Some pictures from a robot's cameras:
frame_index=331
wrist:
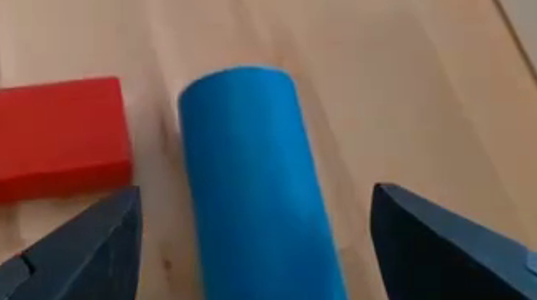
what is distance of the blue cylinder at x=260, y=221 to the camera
116 mm
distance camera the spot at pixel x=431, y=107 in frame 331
178 mm
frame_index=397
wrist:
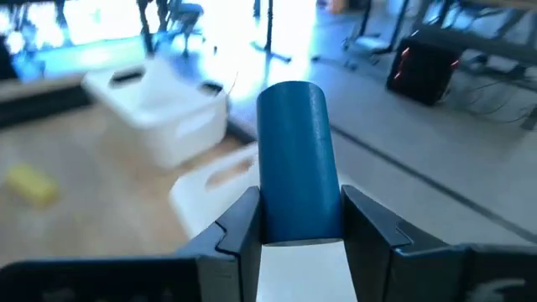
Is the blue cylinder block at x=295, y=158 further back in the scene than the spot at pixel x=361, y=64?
no
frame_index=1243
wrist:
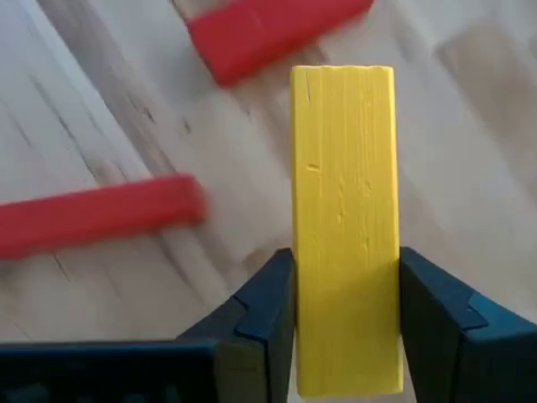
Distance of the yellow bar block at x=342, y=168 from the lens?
100 mm
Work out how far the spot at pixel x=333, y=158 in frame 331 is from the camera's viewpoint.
161 mm
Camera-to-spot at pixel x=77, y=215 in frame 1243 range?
127 mm
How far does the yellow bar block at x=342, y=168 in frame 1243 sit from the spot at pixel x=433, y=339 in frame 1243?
51 mm
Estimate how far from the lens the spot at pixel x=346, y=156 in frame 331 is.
162 mm
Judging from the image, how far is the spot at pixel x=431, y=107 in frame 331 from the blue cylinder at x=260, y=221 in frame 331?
87 mm
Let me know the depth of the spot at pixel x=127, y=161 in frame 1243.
150 mm
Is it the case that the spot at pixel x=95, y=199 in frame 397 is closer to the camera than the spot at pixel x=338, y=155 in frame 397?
yes
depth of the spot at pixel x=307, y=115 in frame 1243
102 mm
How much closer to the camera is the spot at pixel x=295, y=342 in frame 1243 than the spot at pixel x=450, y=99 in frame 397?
2446 mm
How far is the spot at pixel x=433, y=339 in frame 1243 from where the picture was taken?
66 mm
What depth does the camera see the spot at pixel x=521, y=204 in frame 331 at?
172 mm
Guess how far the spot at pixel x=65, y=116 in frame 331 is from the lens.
128 mm
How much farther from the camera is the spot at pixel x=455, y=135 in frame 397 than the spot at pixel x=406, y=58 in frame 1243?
1938 mm
